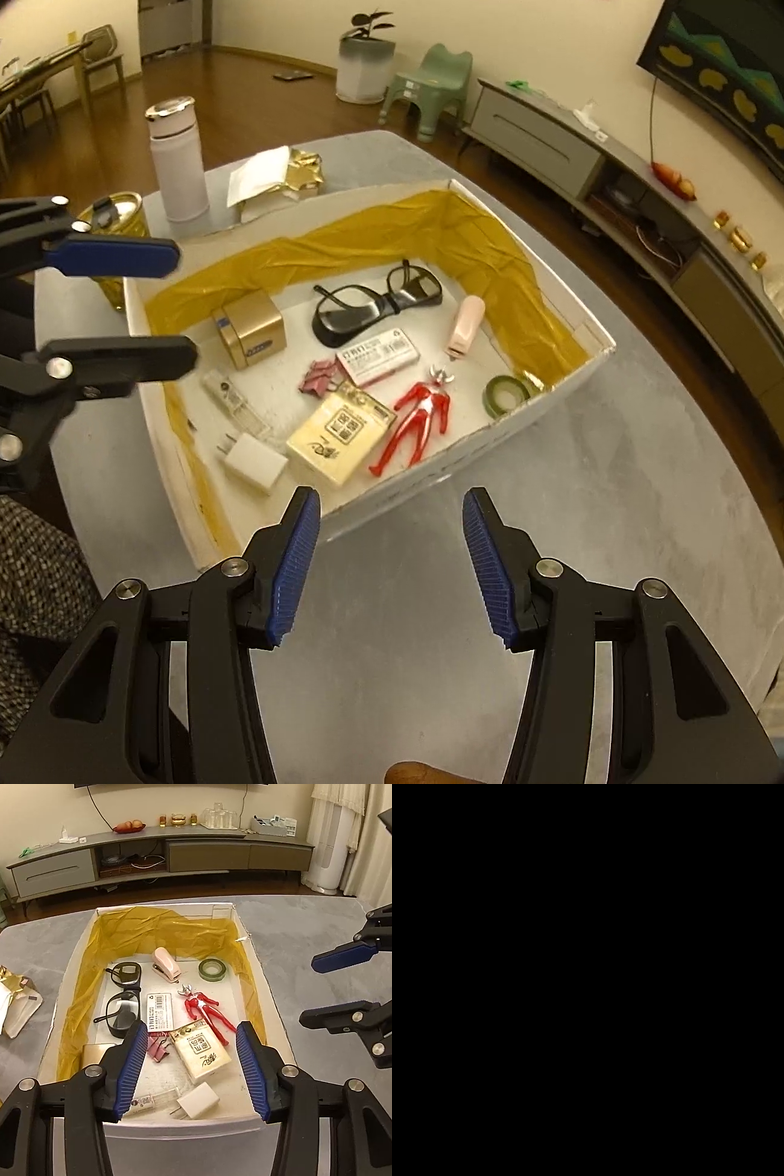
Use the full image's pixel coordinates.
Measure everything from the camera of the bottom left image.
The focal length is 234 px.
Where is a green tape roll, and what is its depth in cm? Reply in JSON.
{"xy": [212, 970], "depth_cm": 41.7}
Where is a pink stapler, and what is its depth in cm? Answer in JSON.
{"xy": [165, 964], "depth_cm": 37.9}
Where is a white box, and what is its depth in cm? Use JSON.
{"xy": [265, 990], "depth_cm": 24.3}
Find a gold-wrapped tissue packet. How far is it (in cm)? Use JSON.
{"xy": [5, 1000], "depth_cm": 27.6}
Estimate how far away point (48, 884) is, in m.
1.30
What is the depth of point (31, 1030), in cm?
30.8
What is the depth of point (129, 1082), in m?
0.09
